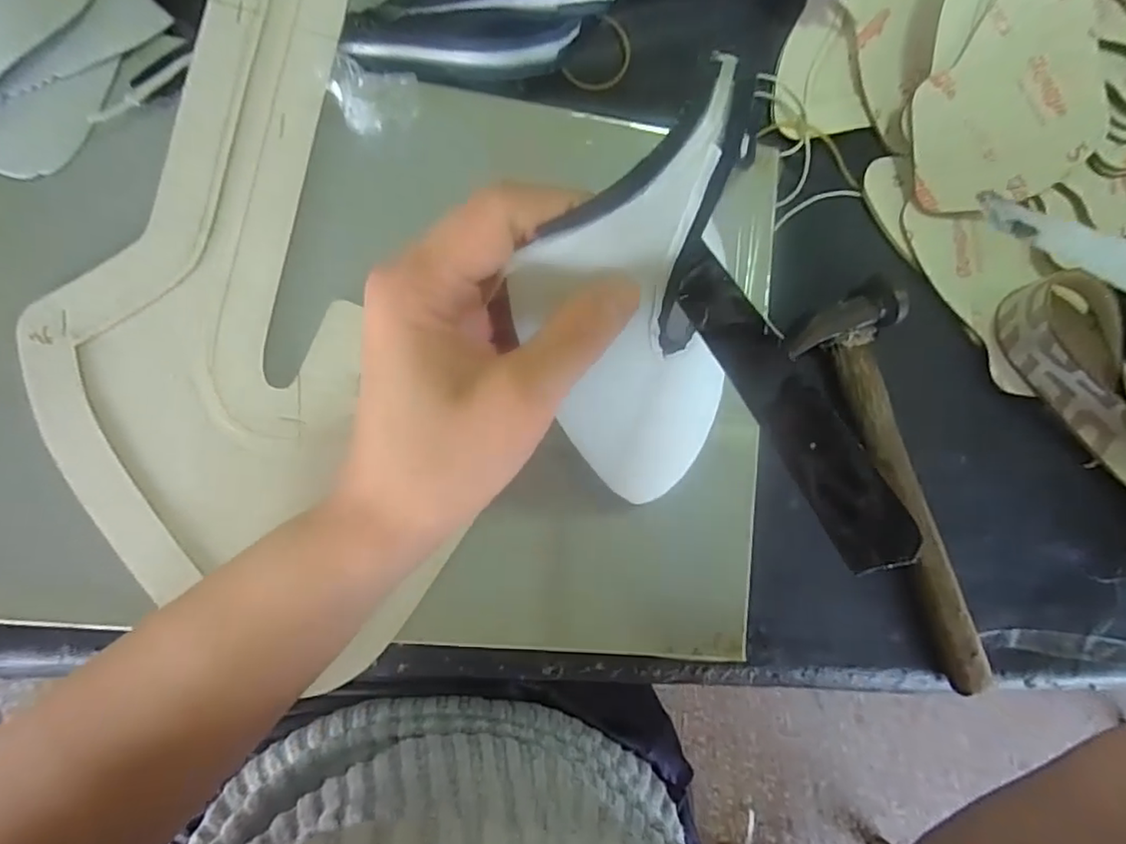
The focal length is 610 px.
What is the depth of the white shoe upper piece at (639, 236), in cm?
23.6
